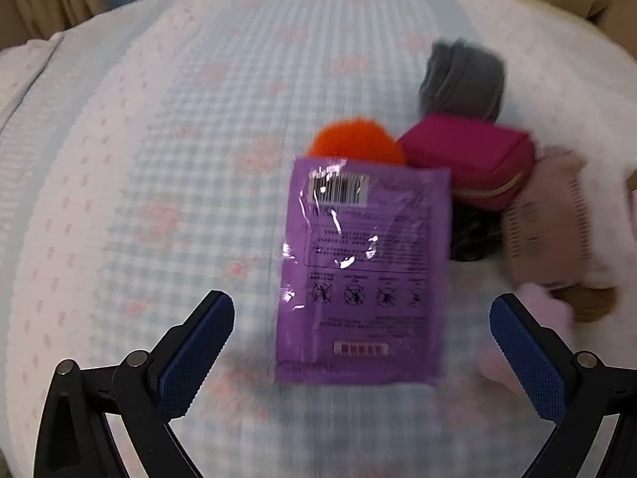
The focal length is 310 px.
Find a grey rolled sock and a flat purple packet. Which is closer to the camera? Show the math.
Grey rolled sock: pixel (462, 81), depth ≈ 22.8 cm
Flat purple packet: pixel (363, 272), depth ≈ 16.9 cm
Comparison: 16.9 < 22.8
Answer: flat purple packet
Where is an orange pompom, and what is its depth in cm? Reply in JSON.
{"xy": [354, 141], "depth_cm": 19.9}
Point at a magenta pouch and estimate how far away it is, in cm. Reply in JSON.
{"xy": [467, 153], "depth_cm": 20.3}
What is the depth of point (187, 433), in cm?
13.6
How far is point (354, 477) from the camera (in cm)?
13.8
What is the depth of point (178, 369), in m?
0.067
